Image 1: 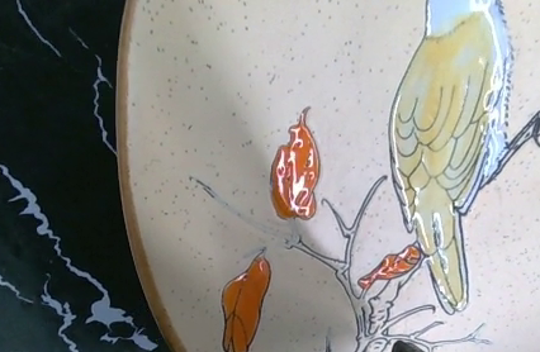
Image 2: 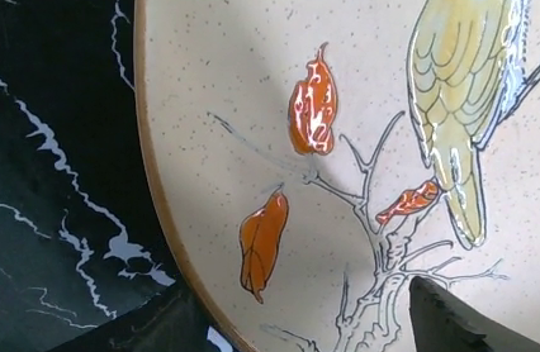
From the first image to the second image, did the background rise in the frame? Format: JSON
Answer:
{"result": "yes"}
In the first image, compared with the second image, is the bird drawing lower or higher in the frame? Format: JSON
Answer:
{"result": "lower"}
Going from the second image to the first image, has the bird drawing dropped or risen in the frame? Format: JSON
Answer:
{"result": "dropped"}
